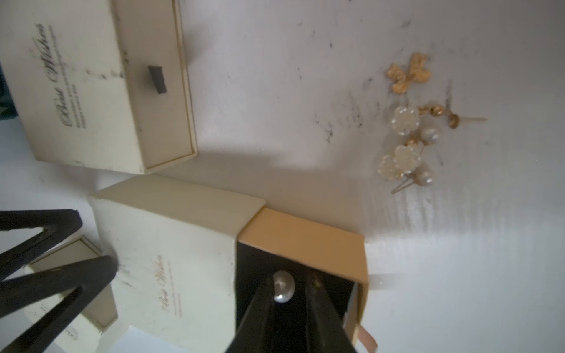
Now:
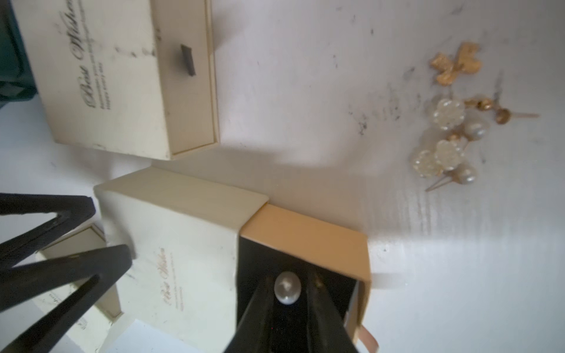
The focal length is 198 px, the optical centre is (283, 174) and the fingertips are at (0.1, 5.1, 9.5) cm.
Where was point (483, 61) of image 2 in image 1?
[432, 71]
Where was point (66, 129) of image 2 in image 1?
[45, 147]
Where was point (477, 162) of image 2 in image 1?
[435, 164]
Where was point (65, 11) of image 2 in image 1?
[37, 37]
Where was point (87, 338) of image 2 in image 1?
[79, 348]
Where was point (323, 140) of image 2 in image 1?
[294, 148]
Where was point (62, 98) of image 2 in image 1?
[40, 118]
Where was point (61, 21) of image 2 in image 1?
[35, 46]
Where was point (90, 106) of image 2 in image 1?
[66, 125]
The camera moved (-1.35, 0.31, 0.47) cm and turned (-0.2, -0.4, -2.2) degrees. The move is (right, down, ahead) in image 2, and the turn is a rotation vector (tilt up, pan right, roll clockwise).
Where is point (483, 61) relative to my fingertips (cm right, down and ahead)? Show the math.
In image 1: (432, 71)
Lens distortion: small
With the camera's turn undone = (432, 71) rotated by (0.2, 0.4, 2.2) degrees = (438, 75)
Disparity in x = 438 − 483 = -45 px
Pixels from centre = 438 − 283 = 155 px
Depth = (focal length × move right − pixels from centre × move ahead) ÷ disparity = (198 × (-1.35) − 155 × 0.47) ÷ (-45) = (-267.3 − 72.85) ÷ (-45) = -340.15 ÷ (-45) = 7.6 cm
Right of the camera ≈ 7.7 cm
Down from the camera ≈ -4.0 cm
From the fingertips = (right, down, depth) − fingertips = (7.7, -4.0, 7.6) − (0.1, 5.1, 9.5) = (7.6, -9.1, -1.9) cm
Between the fingers? no
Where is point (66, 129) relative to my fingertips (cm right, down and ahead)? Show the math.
In image 1: (45, 147)
Lens distortion: small
With the camera's turn undone = (45, 147) rotated by (0.2, 0.4, 2.2) degrees = (49, 138)
Disparity in x = 49 − 66 = -17 px
Pixels from centre = 49 − 283 = -234 px
Depth = (focal length × move right − pixels from centre × move ahead) ÷ disparity = (198 × (-1.35) − (-234) × 0.47) ÷ (-17) = (-267.3 − (-109.98)) ÷ (-17) = -157.32 ÷ (-17) = 9.3 cm
Right of the camera = (x − centre x) × depth ÷ focal length = (66 − 283) × 9.3 ÷ 198 = -10.2 cm
Down from the camera = (y − centre y) × depth ÷ focal length = (129 − 174) × 9.3 ÷ 198 = -2.1 cm
From the fingertips = (right, down, depth) − fingertips = (-10.2, -2.1, 9.3) − (0.1, 5.1, 9.5) = (-10.3, -7.2, -0.2) cm
Between the fingers? no
